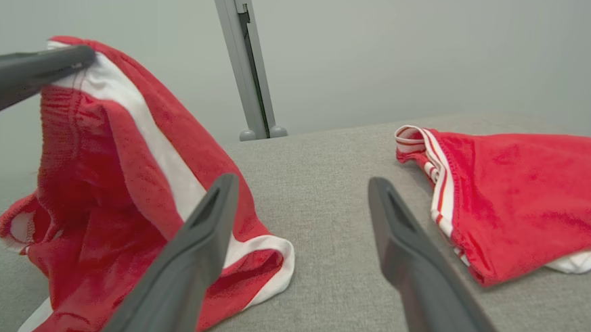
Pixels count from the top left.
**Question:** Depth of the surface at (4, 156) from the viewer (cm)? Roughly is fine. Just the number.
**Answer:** 82

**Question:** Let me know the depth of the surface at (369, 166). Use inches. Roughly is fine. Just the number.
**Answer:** 14

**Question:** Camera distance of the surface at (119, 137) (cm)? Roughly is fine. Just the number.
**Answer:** 16

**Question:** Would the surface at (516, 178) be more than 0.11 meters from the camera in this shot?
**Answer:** Yes.

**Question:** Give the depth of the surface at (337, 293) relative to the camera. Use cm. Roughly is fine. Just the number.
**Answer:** 23

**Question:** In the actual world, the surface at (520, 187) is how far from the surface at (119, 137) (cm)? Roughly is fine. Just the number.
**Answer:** 28

